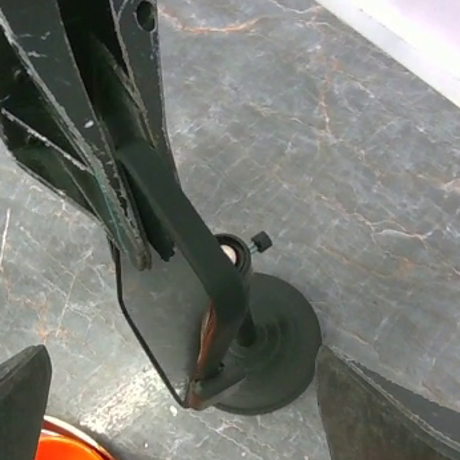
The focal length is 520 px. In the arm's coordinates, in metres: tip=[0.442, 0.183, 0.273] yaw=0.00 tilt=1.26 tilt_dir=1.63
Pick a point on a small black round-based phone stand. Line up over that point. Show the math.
Small black round-based phone stand: at (283, 348)
Spot straight below the gripper: (245, 446)
Gap right in the image ≈ 0.034 m
Gap up in the image ≈ 0.069 m
Image right, in the arm's axes = (cos(yaw), sin(yaw)) = (cos(0.00), sin(0.00)) = (1.000, 0.000)
Image up, in the arm's axes = (-sin(yaw), cos(yaw)) = (0.000, 1.000)
Move = gap right × image right + gap up × image up = 0.034 × (1.000, 0.000) + 0.069 × (0.000, 1.000) = (0.034, 0.069) m
New position = tip + move = (0.442, 0.183) + (0.034, 0.069) = (0.476, 0.252) m
Length of the move = √(0.034² + 0.069²) = 0.077 m
Lined up before the move (within 0.02 m)? 0.077 ≥ 0.02, so no
